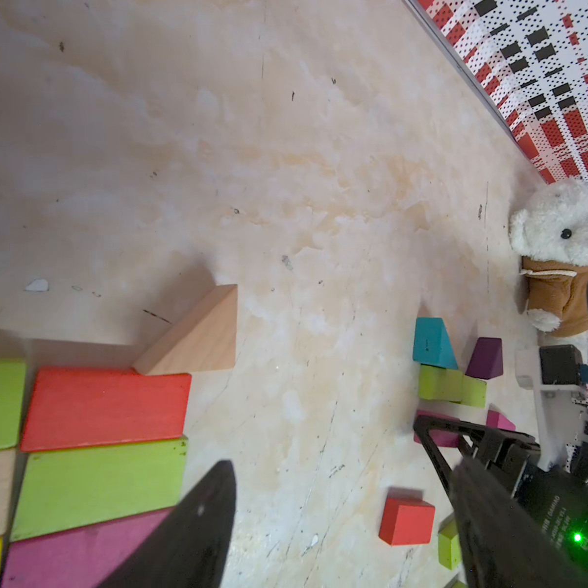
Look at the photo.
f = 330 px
If the plain wood wedge located at [200, 330] got shoved away from the red-orange brick located at [105, 406], would it move to the right from the camera's view?
(A) yes (B) no
Answer: A
Suppose a robot must pull the red-orange brick located at [105, 406], not push it, so it ends up further off-centre in the image. Which side of the red-orange brick located at [105, 406] should the gripper hold, left or right?
(A) left (B) right
Answer: A
Would a rightward sideways sweep of the gripper, in the camera's view, be the direction that could clip the plain wood wedge located at [200, 330]?
(A) no (B) yes
Answer: A
For a loop over y counting down from height-1 in top-left-origin pixel coordinates, which is reached first, the lime brick located at [97, 489] or the plain wood wedge located at [200, 330]?
(A) the lime brick (B) the plain wood wedge
Answer: A
If a printed copy of the photo were rotated by 180 degrees once, where would the lime brick located at [97, 489] be, left or right?
(A) left (B) right
Answer: B
